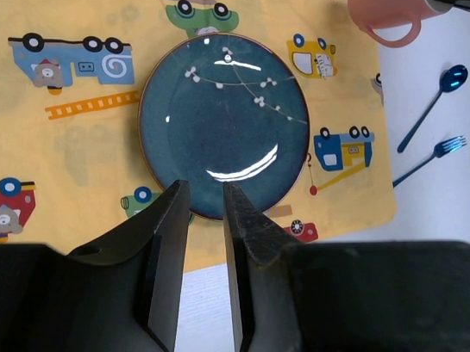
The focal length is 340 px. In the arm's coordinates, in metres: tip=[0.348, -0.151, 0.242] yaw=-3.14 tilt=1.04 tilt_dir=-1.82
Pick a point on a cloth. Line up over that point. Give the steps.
Cloth: at (56, 31)
Going straight down, the gripper lands at: (126, 185)
Error right in the image: about -0.074 m
Error up in the image: about 0.155 m
Image right, in the arm's axes = (cos(yaw), sin(yaw)) = (cos(-3.14), sin(-3.14)) = (-1.000, -0.002)
Image up, in the arm's axes = (-sin(yaw), cos(yaw)) = (0.002, -1.000)
Move = error right * image right + error up * image up = -0.074 * (-1.000, -0.002) + 0.155 * (0.002, -1.000) = (0.074, -0.155) m
New position = tip + move = (0.348, -0.151) + (0.074, -0.155) = (0.422, -0.306) m
Distance to move = sqrt(0.074^2 + (-0.155)^2) = 0.172 m
Already lined up (within 0.02 m)? 0.172 >= 0.02, so no
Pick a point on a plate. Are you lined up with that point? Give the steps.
Plate: at (223, 114)
Going straight down, the gripper lands at: (126, 185)
Error right in the image: about 0.109 m
Error up in the image: about 0.084 m
Image right, in the arm's axes = (cos(yaw), sin(yaw)) = (cos(-3.14), sin(-3.14)) = (-1.000, -0.002)
Image up, in the arm's axes = (-sin(yaw), cos(yaw)) = (0.002, -1.000)
Move = error right * image right + error up * image up = 0.109 * (-1.000, -0.002) + 0.084 * (0.002, -1.000) = (-0.109, -0.084) m
New position = tip + move = (0.348, -0.151) + (-0.109, -0.084) = (0.239, -0.235) m
Distance to move = sqrt((-0.109)^2 + (-0.084)^2) = 0.138 m
Lined up (within 0.02 m)? 0.138 >= 0.02, so no
